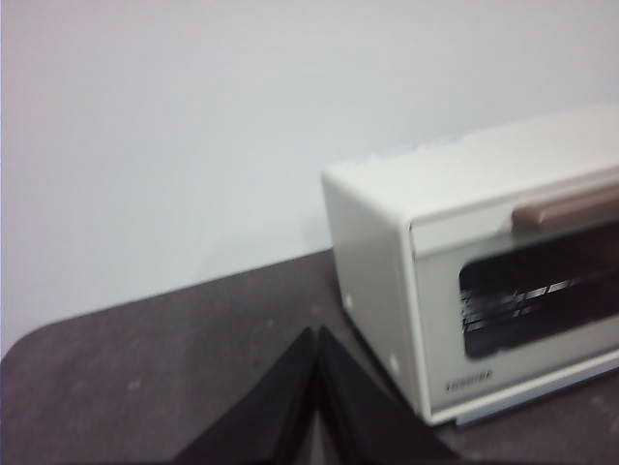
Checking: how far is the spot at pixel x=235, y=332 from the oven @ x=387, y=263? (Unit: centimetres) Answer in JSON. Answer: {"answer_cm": 32.3}
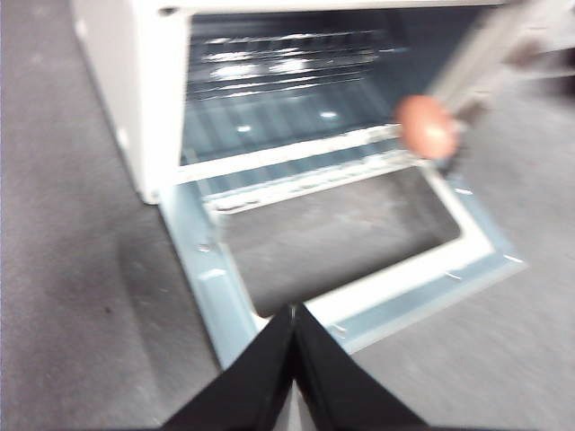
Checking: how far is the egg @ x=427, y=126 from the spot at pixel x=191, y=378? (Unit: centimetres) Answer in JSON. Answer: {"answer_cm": 28.1}
